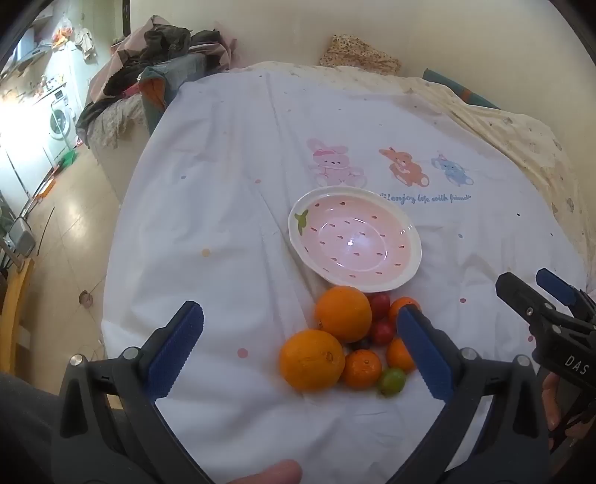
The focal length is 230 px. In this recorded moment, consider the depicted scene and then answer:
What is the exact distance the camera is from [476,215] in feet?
1.259

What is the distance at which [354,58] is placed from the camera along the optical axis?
1.211 m

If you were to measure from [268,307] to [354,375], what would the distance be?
113 mm

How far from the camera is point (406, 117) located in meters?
0.661

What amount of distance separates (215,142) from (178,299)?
0.335 m

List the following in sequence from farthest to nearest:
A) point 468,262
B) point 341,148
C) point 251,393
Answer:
1. point 341,148
2. point 468,262
3. point 251,393

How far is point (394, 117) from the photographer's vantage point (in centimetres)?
64.2

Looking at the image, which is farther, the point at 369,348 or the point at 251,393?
the point at 369,348

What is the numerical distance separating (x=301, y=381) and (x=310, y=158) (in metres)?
0.395

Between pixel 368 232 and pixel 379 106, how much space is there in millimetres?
621

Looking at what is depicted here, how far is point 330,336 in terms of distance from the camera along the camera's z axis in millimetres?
191

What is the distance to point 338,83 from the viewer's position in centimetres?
84.4

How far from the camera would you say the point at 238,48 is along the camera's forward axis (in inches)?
41.88

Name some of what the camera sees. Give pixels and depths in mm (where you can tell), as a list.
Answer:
- tiled floor [63,246]
- pink strawberry-patterned bowl [355,239]: 334 mm

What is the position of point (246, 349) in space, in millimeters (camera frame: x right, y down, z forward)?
(-52, 108, 202)

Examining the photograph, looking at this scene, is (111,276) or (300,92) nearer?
(111,276)

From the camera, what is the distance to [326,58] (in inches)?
48.35

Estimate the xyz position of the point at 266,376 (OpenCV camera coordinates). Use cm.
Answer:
(-3.1, 13.2, 18.9)
